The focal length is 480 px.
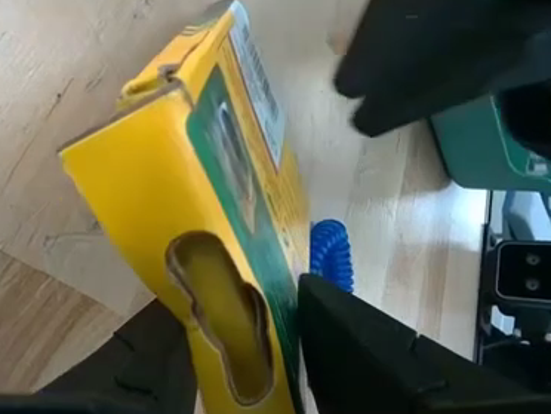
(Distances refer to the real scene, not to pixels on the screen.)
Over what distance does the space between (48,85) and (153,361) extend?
6.9cm

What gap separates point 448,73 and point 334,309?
3.57 inches

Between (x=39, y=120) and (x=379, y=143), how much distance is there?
0.18m

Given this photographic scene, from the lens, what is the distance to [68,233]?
101 mm

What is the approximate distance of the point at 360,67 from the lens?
0.444ft

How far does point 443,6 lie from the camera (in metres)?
0.13

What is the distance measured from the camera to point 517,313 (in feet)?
1.14

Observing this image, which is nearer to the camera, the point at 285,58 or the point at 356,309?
the point at 356,309

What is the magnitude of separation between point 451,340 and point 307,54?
20.5 centimetres

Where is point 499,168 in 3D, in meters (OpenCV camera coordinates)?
(0.125, -0.022, 0.290)

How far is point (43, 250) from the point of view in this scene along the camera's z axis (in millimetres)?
96

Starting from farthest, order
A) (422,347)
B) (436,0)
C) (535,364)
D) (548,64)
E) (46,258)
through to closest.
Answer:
(535,364), (548,64), (436,0), (46,258), (422,347)

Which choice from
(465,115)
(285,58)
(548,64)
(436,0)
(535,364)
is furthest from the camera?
(535,364)

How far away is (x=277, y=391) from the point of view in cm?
8.6

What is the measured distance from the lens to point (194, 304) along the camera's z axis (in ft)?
0.25

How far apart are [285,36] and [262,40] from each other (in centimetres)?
1.6

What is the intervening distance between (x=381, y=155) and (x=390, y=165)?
0.01 m

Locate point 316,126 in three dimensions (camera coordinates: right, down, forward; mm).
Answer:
(15, -32, 195)

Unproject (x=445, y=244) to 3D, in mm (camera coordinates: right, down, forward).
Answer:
(102, 23, 311)

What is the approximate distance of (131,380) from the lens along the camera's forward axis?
0.06 m

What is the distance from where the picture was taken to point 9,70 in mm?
93

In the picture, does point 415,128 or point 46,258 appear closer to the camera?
point 46,258

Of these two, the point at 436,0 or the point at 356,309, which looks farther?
the point at 436,0
